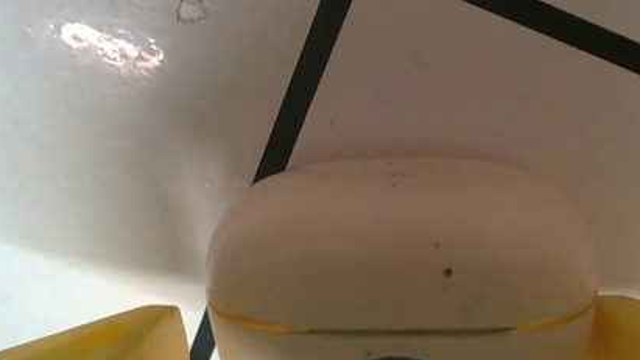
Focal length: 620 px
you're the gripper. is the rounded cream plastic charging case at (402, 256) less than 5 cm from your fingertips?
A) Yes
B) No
A) Yes
